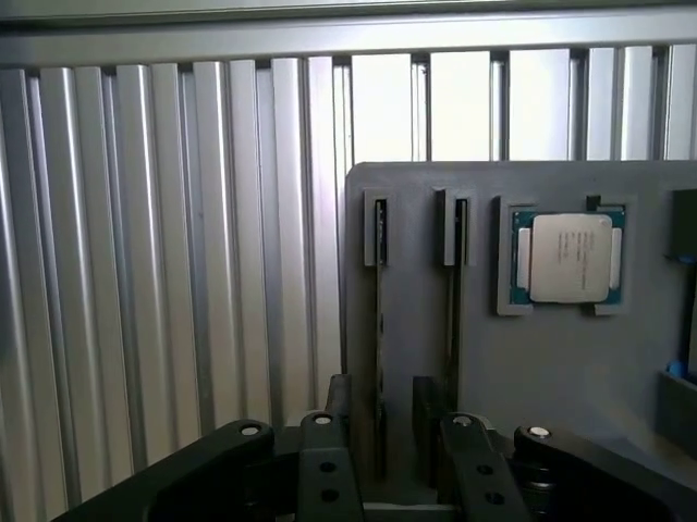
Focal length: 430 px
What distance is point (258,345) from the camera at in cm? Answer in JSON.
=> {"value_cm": 23.1}
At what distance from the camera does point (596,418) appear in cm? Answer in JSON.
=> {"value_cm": 22.2}
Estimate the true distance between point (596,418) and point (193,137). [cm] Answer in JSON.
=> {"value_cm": 25.8}
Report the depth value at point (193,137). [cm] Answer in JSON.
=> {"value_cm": 22.5}
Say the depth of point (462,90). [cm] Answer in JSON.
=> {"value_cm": 21.7}
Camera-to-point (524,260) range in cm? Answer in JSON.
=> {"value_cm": 20.3}
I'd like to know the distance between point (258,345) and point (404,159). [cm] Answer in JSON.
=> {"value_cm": 12.5}
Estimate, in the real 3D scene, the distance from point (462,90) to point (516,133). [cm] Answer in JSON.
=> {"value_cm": 3.5}
